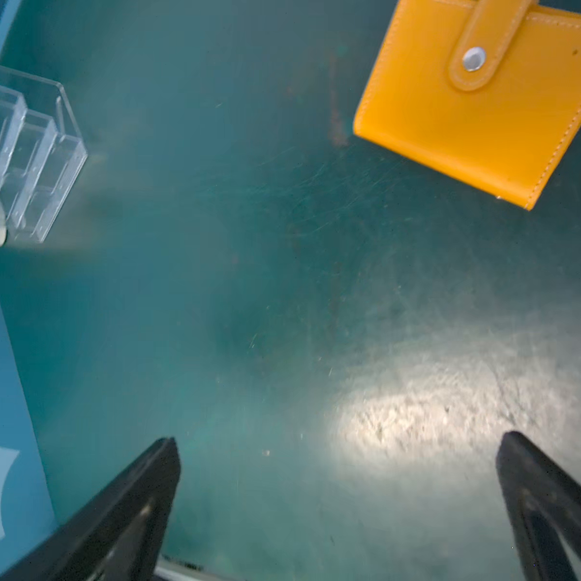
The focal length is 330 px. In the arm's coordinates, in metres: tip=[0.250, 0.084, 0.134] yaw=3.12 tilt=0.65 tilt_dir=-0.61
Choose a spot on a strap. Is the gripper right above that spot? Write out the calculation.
Strap: at (483, 47)
Going straight down, the gripper lands at: (434, 329)
Gap right in the picture ≈ 0.023 m
Gap up in the picture ≈ 0.141 m
Picture right, in the arm's axes = (cos(yaw), sin(yaw)) = (cos(3.12), sin(3.12)) = (-1.000, 0.022)
Picture up, in the arm's axes = (-sin(yaw), cos(yaw)) = (-0.022, -1.000)
Move = gap right × picture right + gap up × picture up = 0.023 × (-1.000, 0.022) + 0.141 × (-0.022, -1.000) = (-0.026, -0.140) m
Goal = tip + move = (0.250, 0.084) + (-0.026, -0.140) = (0.224, -0.056) m
Length of the move = √((-0.026)² + (-0.140)²) = 0.142 m
Lined up (within 0.02 m)? 0.142 ≥ 0.02, so no
